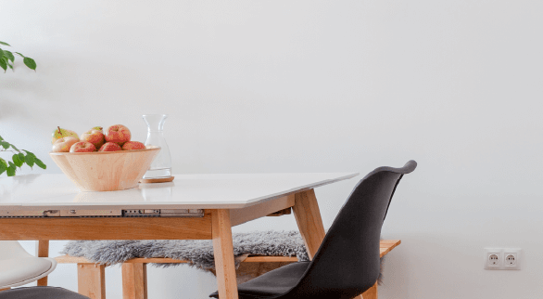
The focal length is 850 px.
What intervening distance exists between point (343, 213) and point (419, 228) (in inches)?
52.3

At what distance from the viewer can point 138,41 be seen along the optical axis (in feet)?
11.3

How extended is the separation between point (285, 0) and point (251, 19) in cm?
16

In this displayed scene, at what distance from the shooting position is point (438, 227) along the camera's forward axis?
3268mm

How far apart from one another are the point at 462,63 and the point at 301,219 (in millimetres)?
1100

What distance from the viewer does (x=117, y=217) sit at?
1920 mm

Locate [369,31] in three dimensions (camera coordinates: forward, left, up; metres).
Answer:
(3.27, -0.38, 0.46)

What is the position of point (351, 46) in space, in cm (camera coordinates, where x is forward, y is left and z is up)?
(329, -31, 40)

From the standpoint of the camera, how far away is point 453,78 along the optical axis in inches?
127

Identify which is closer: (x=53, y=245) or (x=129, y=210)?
(x=129, y=210)

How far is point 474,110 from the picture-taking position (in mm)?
3218

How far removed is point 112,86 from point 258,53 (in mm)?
615

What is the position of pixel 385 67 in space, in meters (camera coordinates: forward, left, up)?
(3.27, -0.44, 0.32)

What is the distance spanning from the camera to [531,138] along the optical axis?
3.19 m

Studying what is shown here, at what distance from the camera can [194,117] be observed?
3423mm

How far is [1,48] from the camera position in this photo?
3427 millimetres

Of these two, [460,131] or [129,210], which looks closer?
[129,210]

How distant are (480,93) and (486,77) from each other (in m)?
0.06

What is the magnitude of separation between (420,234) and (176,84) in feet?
3.70

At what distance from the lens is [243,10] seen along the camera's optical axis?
11.0ft
